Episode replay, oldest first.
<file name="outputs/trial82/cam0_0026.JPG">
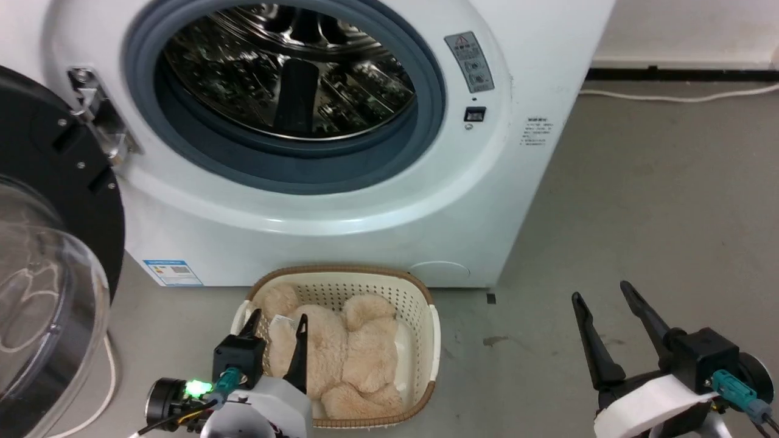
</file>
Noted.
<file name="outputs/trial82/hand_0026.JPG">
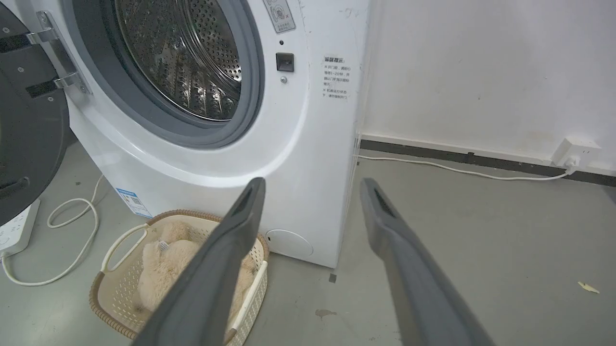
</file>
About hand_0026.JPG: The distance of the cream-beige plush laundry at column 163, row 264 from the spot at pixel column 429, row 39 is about 85.9 cm.
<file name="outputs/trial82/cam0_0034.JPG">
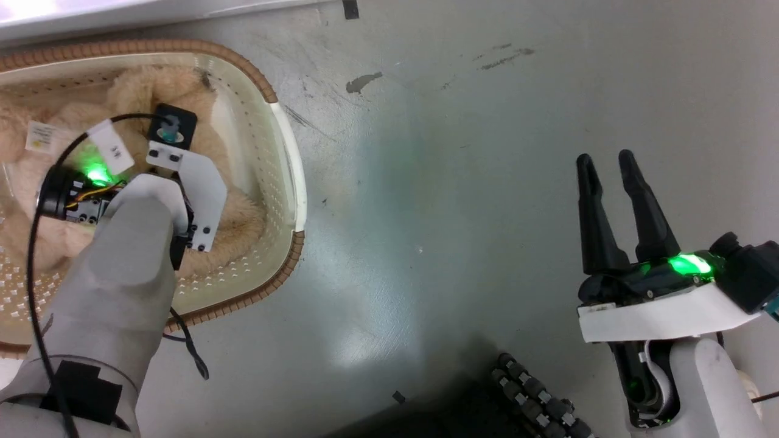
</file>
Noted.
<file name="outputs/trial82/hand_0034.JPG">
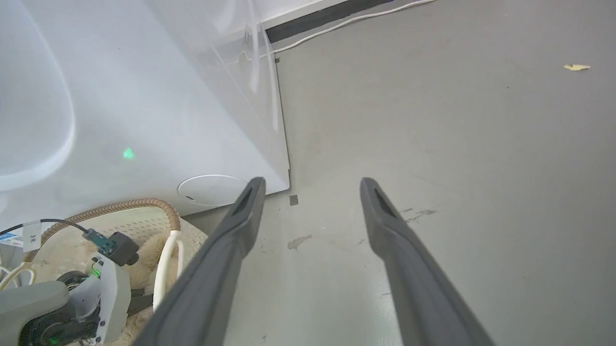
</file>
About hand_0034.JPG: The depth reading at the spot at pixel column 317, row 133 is 51.8 cm.
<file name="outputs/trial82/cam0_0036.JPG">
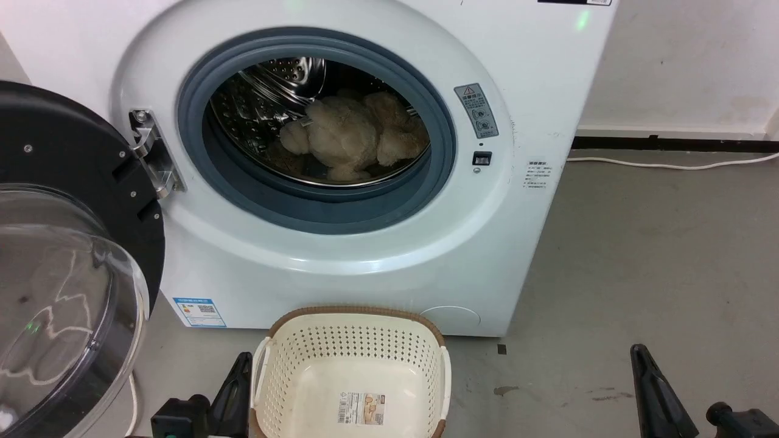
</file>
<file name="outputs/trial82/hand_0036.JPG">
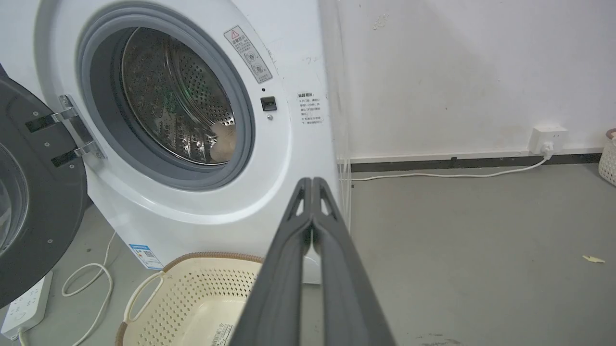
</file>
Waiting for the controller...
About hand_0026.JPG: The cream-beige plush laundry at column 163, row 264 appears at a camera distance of 45.0 cm.
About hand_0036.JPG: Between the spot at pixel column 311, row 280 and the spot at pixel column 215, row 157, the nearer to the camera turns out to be the spot at pixel column 311, row 280.
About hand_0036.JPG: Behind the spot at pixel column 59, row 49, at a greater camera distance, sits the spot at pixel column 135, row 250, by 27.2 cm.
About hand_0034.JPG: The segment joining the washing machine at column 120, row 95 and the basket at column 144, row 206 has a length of 19.7 cm.
